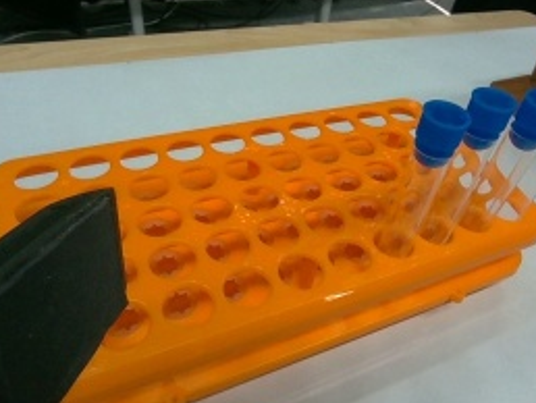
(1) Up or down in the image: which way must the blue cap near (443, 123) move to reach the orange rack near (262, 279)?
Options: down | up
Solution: down
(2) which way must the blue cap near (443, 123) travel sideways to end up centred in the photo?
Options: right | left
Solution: left
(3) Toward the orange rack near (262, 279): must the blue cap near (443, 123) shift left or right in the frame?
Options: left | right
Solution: left
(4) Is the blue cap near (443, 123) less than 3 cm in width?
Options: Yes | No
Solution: Yes
